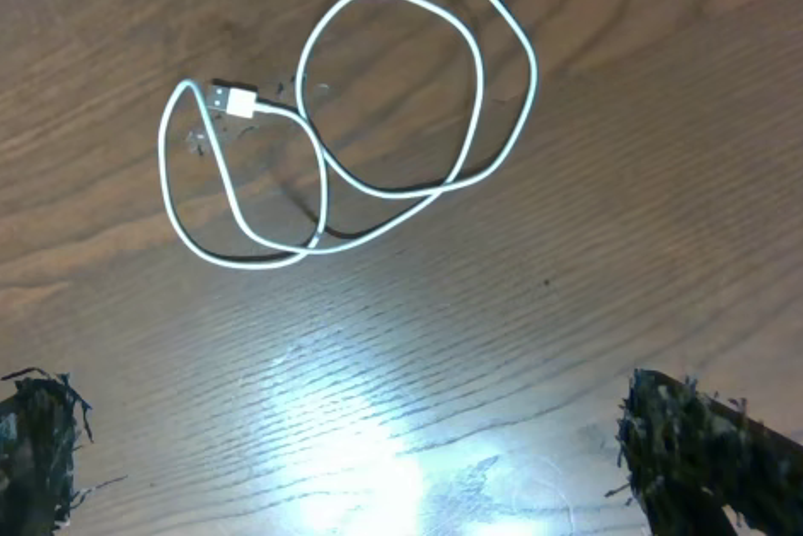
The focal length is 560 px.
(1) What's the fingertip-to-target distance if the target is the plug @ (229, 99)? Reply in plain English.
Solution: I'd put it at 0.227 metres.
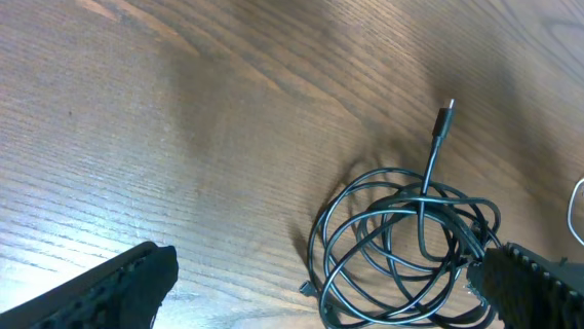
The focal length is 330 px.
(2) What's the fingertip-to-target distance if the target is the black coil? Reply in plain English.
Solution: I'd put it at 0.175 metres.
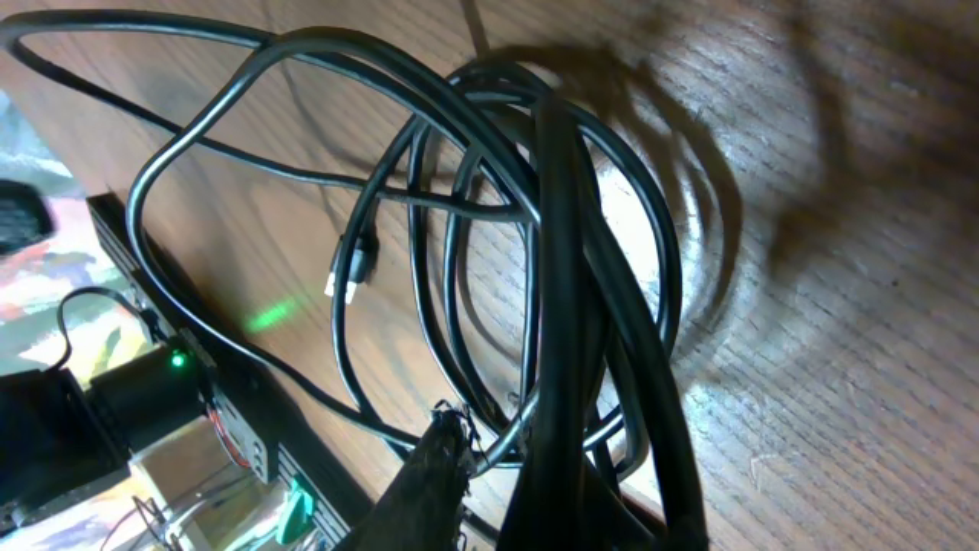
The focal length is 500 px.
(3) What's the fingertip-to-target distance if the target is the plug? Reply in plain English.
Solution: I'd put it at 0.131 metres.
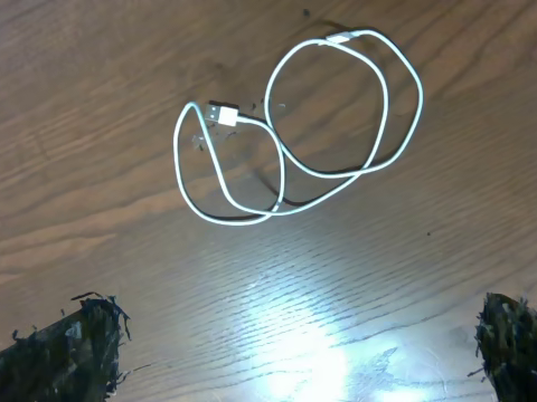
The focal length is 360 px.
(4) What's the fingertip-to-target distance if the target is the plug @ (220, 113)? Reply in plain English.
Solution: I'd put it at 0.227 metres.
